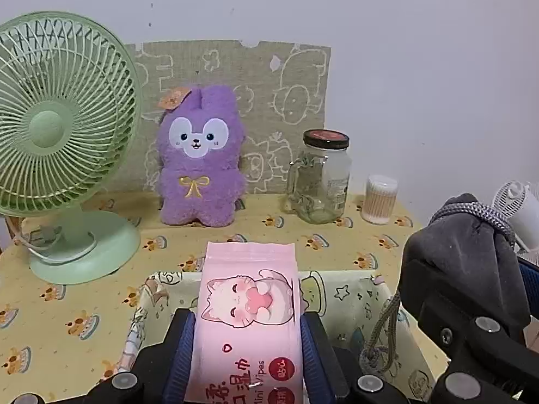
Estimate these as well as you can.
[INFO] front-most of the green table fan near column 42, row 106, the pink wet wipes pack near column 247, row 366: pink wet wipes pack
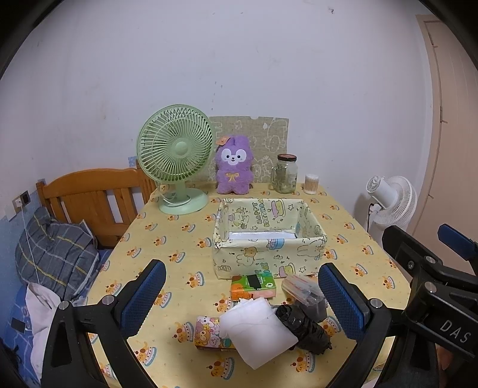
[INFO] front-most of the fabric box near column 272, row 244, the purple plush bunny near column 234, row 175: fabric box
